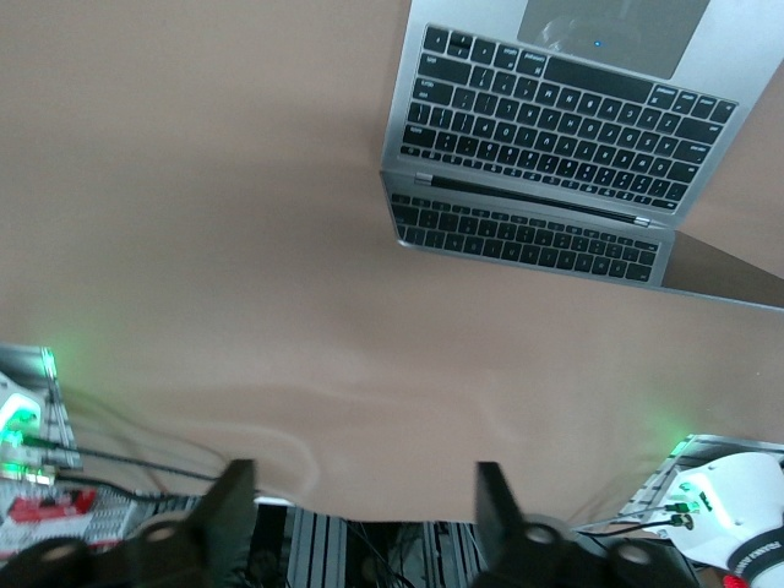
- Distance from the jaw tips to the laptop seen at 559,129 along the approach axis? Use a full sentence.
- Only counting the approach direction, the laptop seen at 559,129 is forward of the fingertip plane by 26.1 centimetres.
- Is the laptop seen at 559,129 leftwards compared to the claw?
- no
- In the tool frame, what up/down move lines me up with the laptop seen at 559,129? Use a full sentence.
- The gripper's vertical error to the laptop seen at 559,129, expressed in its own frame, is 18.7 centimetres up.
